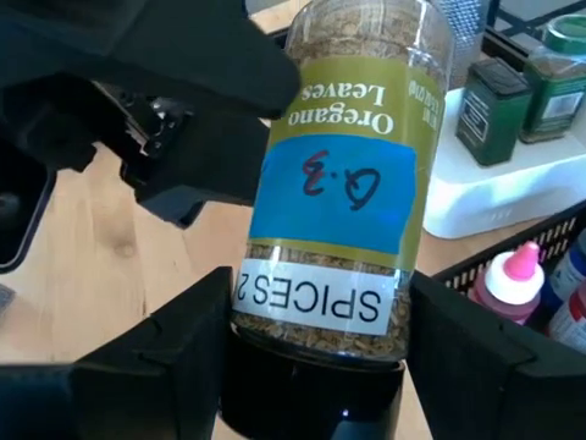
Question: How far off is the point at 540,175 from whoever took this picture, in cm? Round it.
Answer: 30 cm

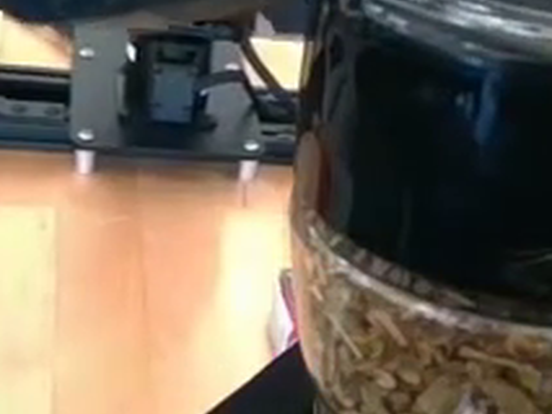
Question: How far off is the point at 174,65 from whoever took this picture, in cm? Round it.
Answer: 56 cm

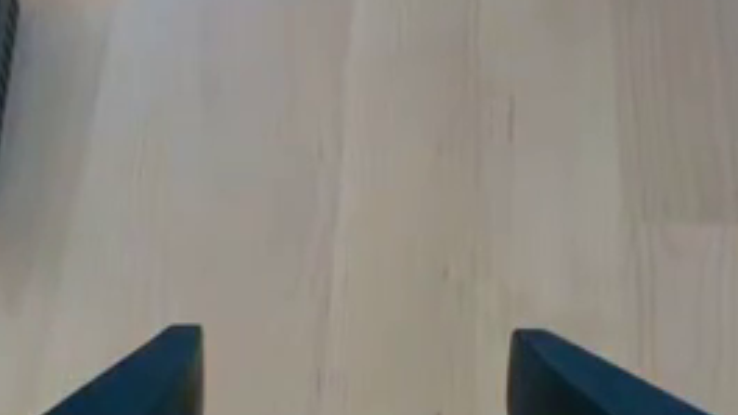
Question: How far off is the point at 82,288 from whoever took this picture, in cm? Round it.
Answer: 30 cm

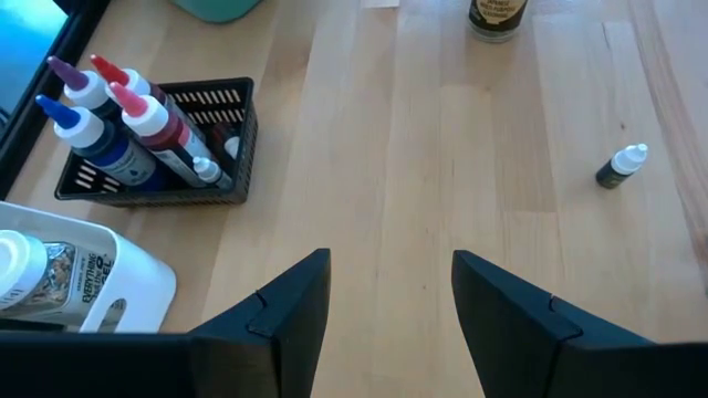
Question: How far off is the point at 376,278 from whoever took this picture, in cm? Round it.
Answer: 29 cm

